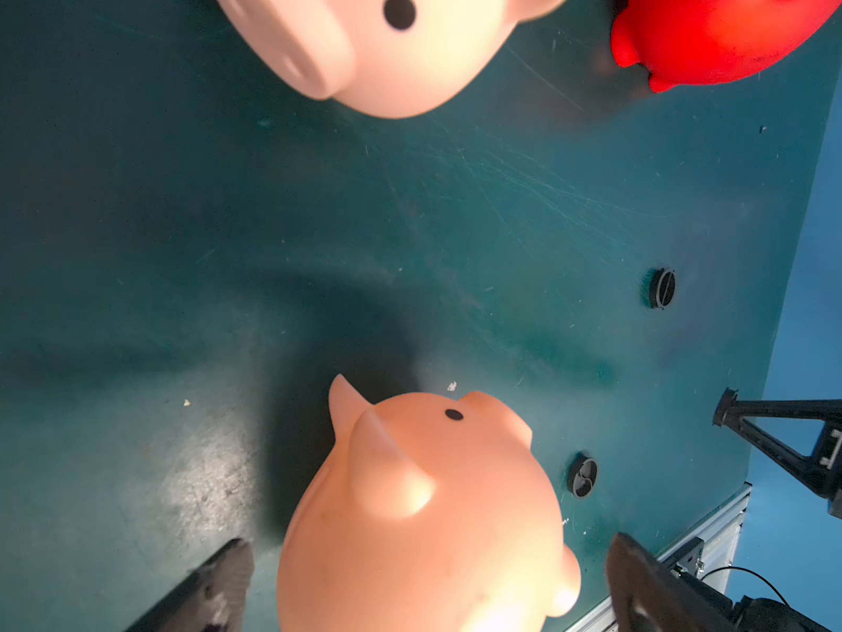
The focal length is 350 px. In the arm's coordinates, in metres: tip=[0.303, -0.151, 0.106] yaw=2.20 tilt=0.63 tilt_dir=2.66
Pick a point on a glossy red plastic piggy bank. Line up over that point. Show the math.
Glossy red plastic piggy bank: pixel (701, 42)
Where the gripper would land: (428, 528)
Error right in the picture ≈ 0.190 m
Error up in the picture ≈ 0.168 m
Picture right, in the arm's axes = (cos(yaw), sin(yaw)) = (cos(2.20), sin(2.20)) = (-0.589, 0.808)
Picture up, in the arm's axes = (-sin(yaw), cos(yaw)) = (-0.808, -0.589)
Move = error right × picture right + error up × picture up = 0.190 × (-0.589, 0.808) + 0.168 × (-0.808, -0.589) = (-0.248, 0.055) m
Goal = tip + move = (0.303, -0.151) + (-0.248, 0.055) = (0.055, -0.096) m
Distance to move = √((-0.248)² + 0.055²) = 0.254 m
Already lined up (within 0.02 m)? 0.254 ≥ 0.02, so no
